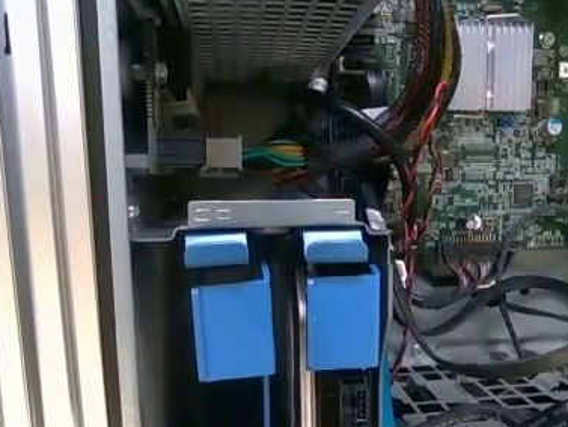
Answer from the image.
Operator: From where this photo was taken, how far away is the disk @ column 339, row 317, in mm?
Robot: Looks like 161 mm.
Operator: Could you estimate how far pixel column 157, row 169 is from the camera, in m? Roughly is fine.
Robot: Estimated at 0.17 m.
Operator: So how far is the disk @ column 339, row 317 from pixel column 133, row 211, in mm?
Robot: The distance is about 61 mm.
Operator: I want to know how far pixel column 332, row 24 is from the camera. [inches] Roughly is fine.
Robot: It's roughly 7 in from the lens.
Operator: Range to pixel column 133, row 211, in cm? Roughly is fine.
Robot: Roughly 15 cm from the viewpoint.
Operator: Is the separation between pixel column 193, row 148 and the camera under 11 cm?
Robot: No
